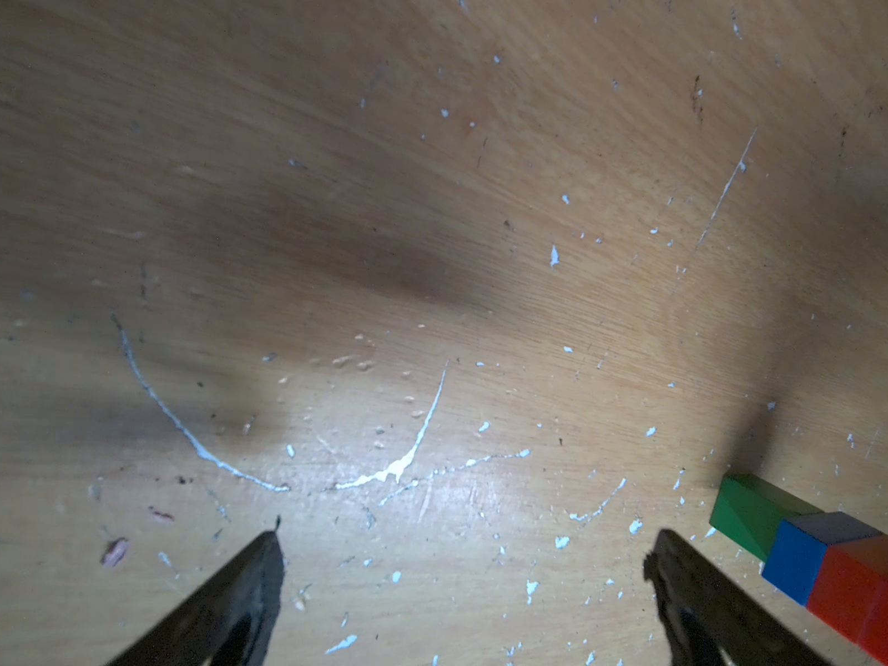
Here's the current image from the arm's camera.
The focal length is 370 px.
approach-axis distance from fingertips to the lime brick at pixel (751, 507) = 9cm.
the lime brick at pixel (751, 507) lateral offset from jaws = Right by 17cm.
the blue brick at pixel (807, 535) side-to-side offset relative to the gripper = Right by 17cm.
axial distance tip to the blue brick at pixel (807, 535) = 6cm.
